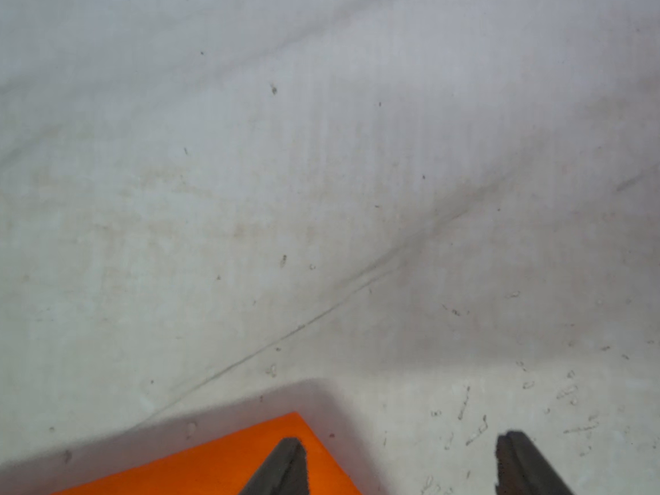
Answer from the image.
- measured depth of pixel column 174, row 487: 141 millimetres
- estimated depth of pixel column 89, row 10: 170 millimetres
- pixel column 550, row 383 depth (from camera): 138 millimetres
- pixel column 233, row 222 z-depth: 156 millimetres
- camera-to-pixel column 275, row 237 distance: 154 millimetres
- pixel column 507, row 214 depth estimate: 145 millimetres
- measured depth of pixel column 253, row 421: 149 millimetres
